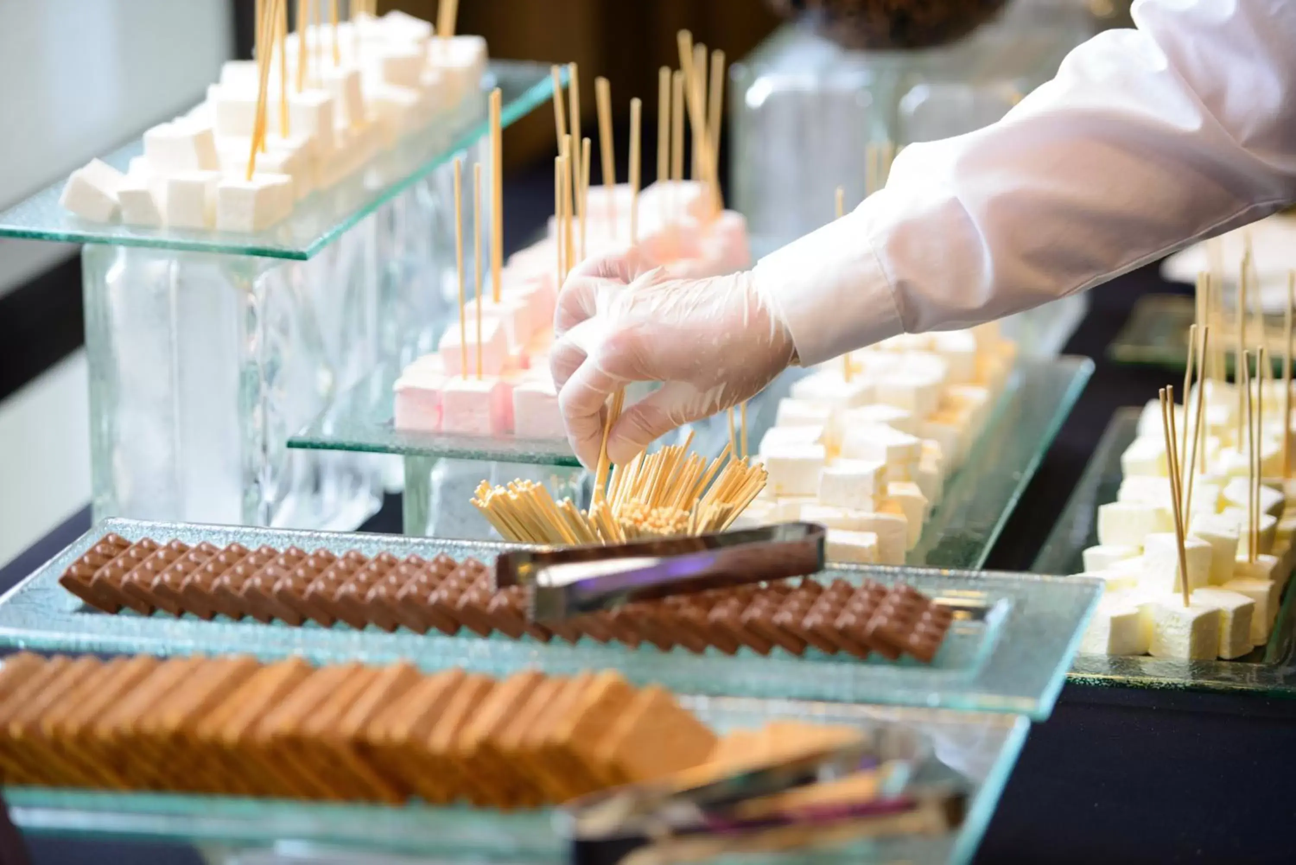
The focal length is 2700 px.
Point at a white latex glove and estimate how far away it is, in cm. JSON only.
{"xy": [659, 348], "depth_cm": 129.1}
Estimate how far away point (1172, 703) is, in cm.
132.3
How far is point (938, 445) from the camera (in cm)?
156.7
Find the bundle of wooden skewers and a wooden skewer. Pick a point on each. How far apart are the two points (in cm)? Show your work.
Bundle of wooden skewers: pixel (631, 500), depth ~ 130.5 cm
Wooden skewer: pixel (460, 261), depth ~ 147.7 cm
Offset across the image ~ 15.8 cm
Depth offset = 147.7 - 130.5 = 17.2 cm
Distance = sqrt(offset across the image**2 + depth offset**2) = sqrt(15.8**2 + 17.2**2) = 23.4 cm
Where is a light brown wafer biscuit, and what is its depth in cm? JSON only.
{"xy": [240, 726], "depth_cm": 106.8}
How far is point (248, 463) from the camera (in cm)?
146.1
